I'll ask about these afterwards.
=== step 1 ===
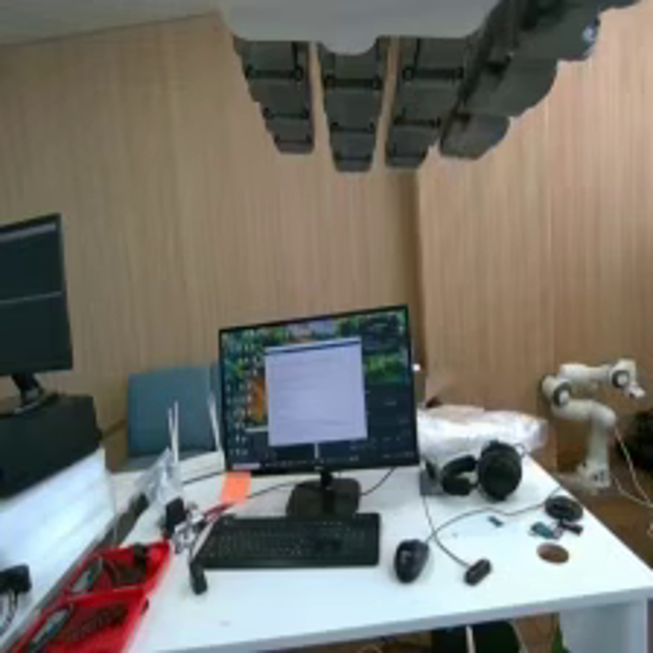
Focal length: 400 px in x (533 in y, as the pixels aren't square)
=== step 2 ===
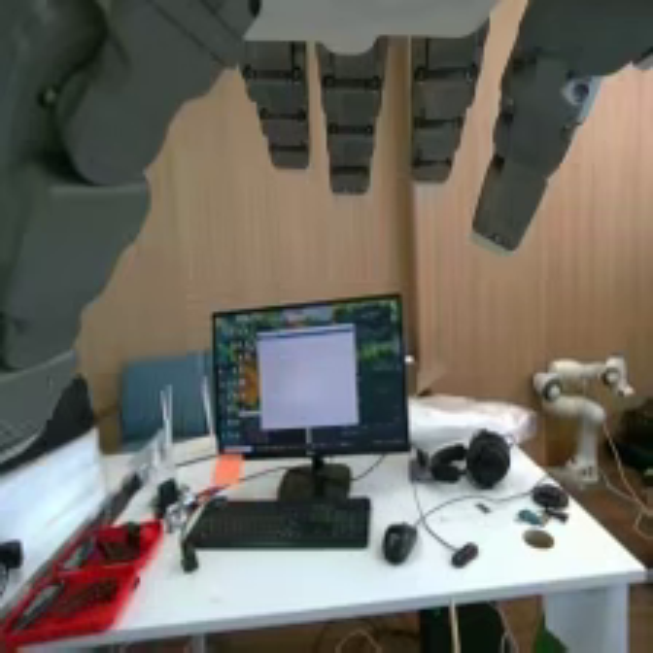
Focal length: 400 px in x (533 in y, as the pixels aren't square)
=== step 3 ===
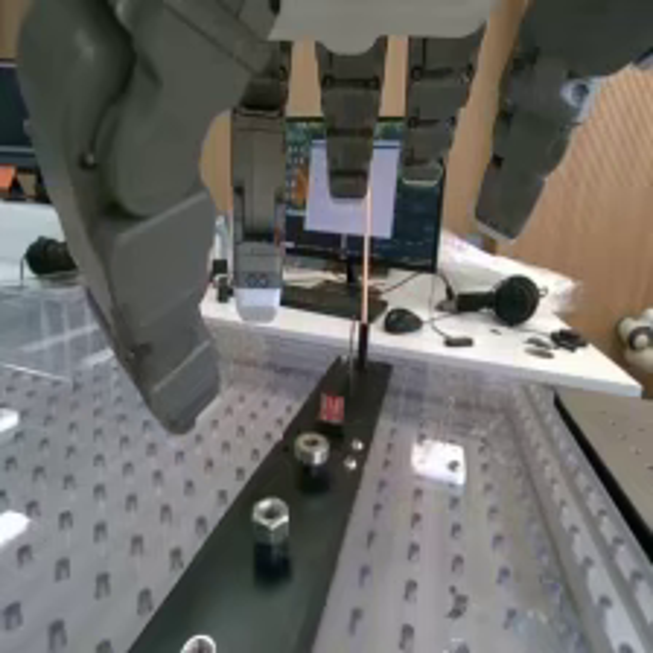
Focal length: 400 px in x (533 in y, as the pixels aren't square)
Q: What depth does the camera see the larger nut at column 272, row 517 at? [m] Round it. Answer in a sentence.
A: The depth is 0.2 m.
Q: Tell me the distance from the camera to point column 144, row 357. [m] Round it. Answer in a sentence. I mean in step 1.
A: Its depth is about 2.7 m.
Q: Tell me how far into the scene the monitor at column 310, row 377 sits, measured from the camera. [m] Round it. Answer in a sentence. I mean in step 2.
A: The depth is 1.1 m.
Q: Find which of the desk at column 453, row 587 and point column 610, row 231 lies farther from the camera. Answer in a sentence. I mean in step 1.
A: Point column 610, row 231 lies farther out.
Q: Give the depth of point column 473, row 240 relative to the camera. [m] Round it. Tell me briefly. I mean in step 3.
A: Maybe 2.6 m.
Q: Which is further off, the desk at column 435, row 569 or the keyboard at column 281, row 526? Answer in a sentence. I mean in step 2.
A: The keyboard is the more distant one.
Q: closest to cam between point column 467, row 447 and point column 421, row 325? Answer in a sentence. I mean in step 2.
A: Point column 467, row 447 sits closer.
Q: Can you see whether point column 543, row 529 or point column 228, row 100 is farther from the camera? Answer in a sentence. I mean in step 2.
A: That's point column 228, row 100.
